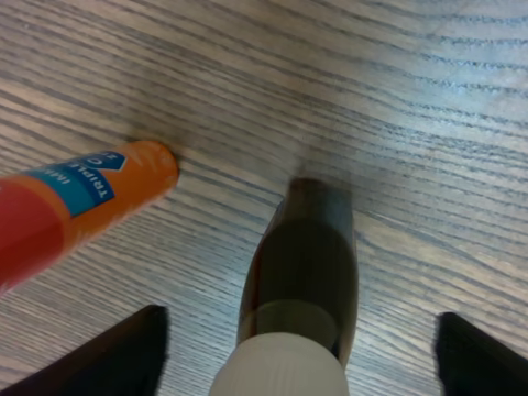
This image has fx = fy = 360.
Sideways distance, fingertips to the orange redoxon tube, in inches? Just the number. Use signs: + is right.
-2.7
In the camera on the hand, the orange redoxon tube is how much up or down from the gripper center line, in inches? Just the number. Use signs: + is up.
1.2
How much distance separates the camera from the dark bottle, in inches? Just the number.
3.5
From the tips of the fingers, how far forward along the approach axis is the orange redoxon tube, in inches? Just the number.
0.3
